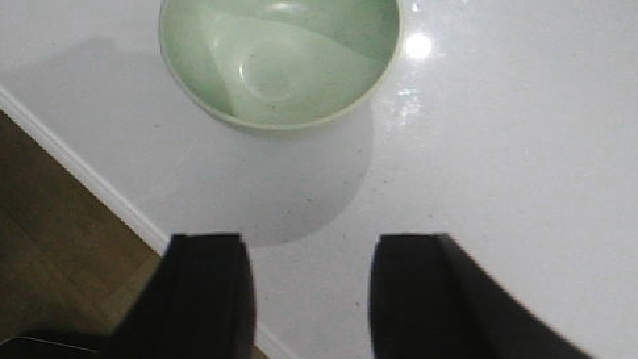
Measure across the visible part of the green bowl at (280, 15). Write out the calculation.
True span ≈ 13.0 cm
Opposite edges: (161, 28), (399, 28)
Span in the image = 399 − 161 = 238 px
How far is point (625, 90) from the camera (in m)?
0.40
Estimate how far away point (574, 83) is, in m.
0.41
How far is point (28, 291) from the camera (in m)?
1.12
